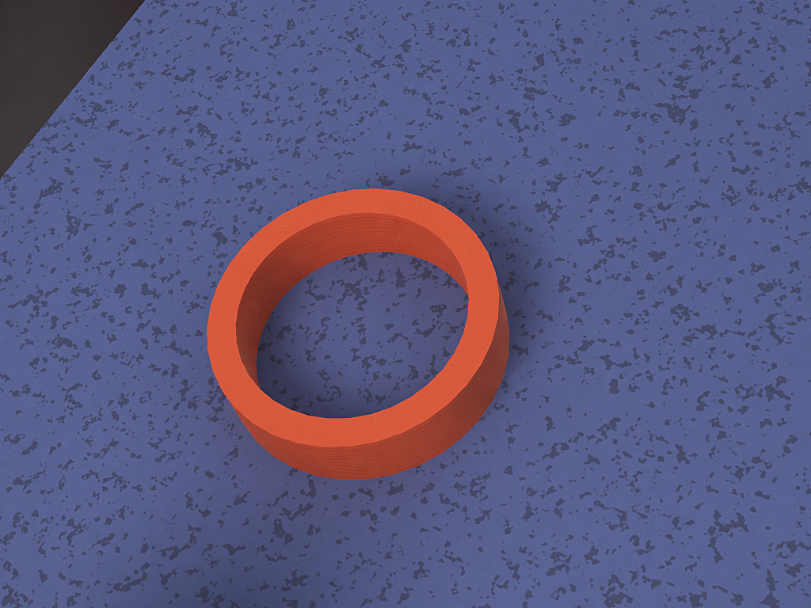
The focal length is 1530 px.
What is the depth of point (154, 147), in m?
0.570
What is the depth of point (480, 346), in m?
0.471
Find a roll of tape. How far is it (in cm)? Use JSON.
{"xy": [321, 245], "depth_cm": 51.8}
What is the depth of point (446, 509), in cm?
47.1
